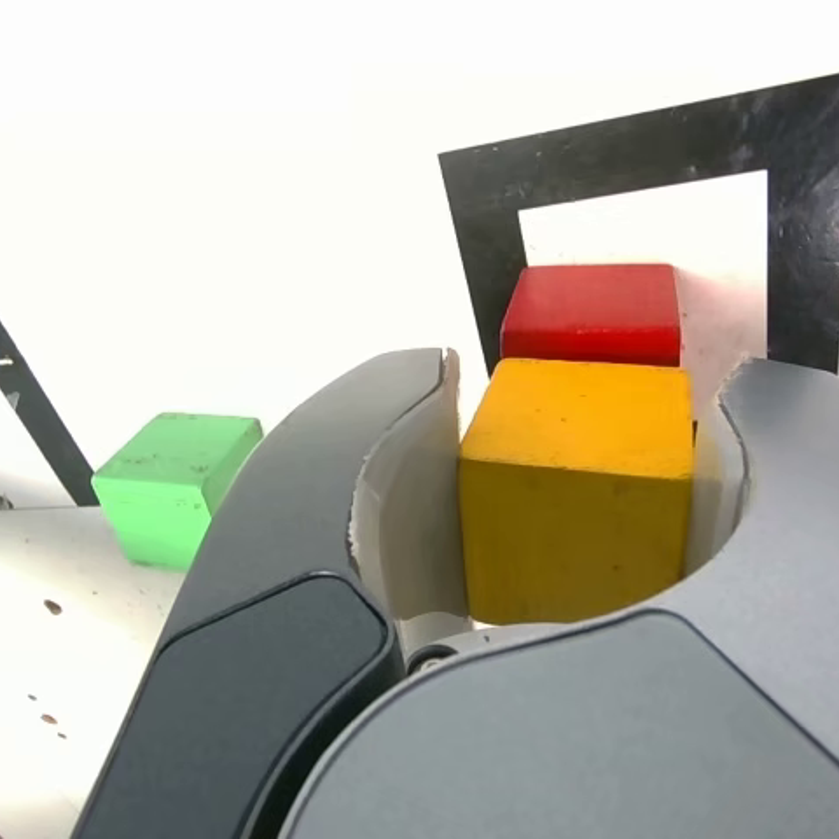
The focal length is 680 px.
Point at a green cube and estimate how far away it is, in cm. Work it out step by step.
Pixel: (161, 488)
Endpoints: (124, 553), (201, 414)
Size in pixels = √((201 - 124)² + (553 - 414)²) = 159 px
Actual size ≈ 5.3 cm
Distance = focal length · actual size / size in pixels = 680 · 5.3 / 159 = 22.7 cm
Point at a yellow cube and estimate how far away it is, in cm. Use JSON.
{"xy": [577, 446], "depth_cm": 11.6}
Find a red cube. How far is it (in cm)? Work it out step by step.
Pixel: (574, 313)
Endpoints: (506, 315), (679, 315)
Size in pixels = 679 - 506 = 173 px
Actual size ≈ 3.9 cm
Distance = focal length · actual size / size in pixels = 680 · 3.9 / 173 = 15.3 cm
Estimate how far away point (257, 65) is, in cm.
17.4
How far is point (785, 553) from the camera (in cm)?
6.7
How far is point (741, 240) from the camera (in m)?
0.172
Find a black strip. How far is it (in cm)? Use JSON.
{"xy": [787, 130], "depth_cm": 15.6}
